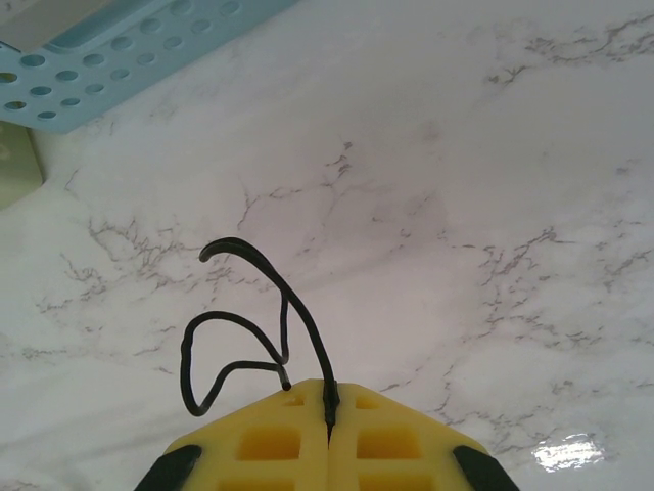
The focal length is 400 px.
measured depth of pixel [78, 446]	0.219 m
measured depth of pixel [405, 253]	0.176 m
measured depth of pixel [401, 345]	0.177 m
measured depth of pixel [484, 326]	0.169 m
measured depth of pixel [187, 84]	0.201 m
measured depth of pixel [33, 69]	0.156 m
